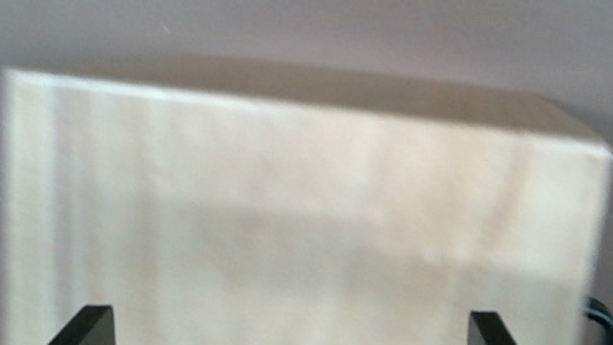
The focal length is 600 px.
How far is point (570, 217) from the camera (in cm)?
23.5
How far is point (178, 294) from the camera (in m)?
0.266
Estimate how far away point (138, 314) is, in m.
0.271
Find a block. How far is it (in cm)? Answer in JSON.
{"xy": [291, 231], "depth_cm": 25.2}
